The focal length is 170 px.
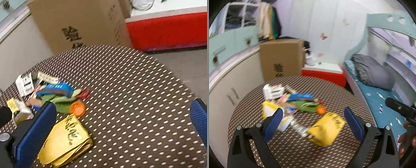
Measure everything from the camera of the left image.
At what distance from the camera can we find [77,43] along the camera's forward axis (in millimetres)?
979

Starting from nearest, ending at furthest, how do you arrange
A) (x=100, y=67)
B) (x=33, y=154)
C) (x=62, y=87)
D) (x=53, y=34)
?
(x=33, y=154) → (x=62, y=87) → (x=100, y=67) → (x=53, y=34)

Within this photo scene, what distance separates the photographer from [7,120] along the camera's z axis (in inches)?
6.50

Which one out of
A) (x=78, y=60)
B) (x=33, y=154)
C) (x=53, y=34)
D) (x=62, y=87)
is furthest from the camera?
(x=53, y=34)

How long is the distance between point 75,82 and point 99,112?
0.12 m

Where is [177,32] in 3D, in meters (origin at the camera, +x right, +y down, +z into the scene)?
(0.547, -0.375, 1.100)

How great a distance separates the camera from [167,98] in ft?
0.89

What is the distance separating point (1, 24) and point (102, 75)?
84.3 centimetres

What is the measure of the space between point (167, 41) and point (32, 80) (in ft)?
3.56

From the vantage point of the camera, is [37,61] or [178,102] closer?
[178,102]

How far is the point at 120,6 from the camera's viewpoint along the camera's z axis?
3.616 feet

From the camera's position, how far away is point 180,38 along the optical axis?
113.9 cm

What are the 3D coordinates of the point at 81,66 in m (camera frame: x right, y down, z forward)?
(-0.057, -0.042, 0.424)

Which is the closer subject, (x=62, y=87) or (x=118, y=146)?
(x=118, y=146)

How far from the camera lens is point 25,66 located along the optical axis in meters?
0.91

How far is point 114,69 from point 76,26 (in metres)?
0.61

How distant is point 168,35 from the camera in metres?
1.15

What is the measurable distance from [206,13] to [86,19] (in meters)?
0.83

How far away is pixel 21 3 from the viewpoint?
92.7 cm

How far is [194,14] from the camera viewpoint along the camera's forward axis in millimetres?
970

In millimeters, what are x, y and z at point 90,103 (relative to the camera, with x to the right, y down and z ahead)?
(-26, 39, 333)

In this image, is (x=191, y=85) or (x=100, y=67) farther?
(x=191, y=85)

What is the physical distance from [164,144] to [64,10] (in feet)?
2.68
